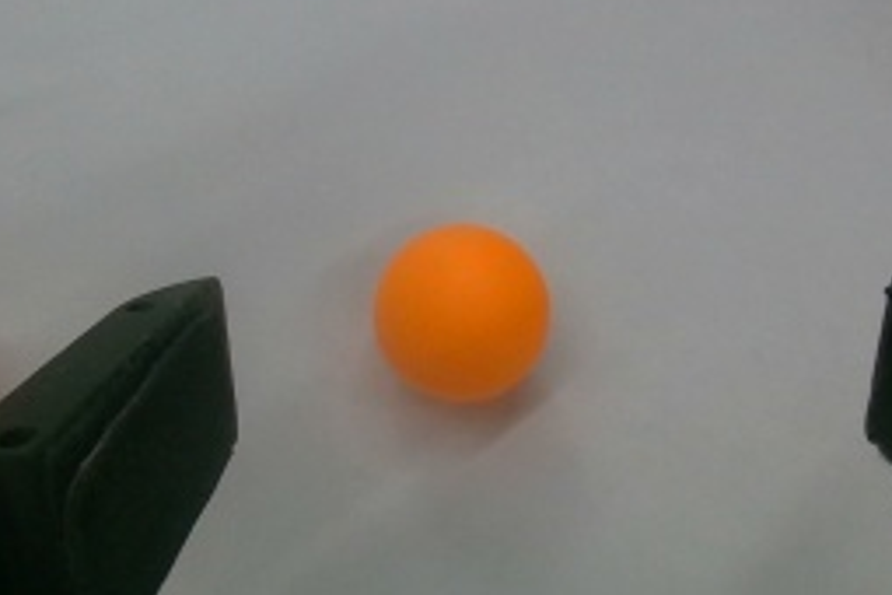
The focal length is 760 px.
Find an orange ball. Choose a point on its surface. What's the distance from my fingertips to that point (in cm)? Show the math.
Where the fingertips would meet: pixel (541, 316), depth ≈ 11.4 cm
Orange ball: pixel (463, 292), depth ≈ 15.9 cm
Ahead = object depth − fingertip depth = 15.9 − 11.4 = 4.5 cm
Right of the fingertips ≈ -1.2 cm
Down from the fingertips ≈ -0.2 cm
Straight-line distance = √(ahead² + right² + down²) = √(4.5² + (-1.2)² + (-0.2)²) = 4.7 cm
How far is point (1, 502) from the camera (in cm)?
6.1
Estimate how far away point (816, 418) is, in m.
0.196
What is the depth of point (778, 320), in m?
0.211
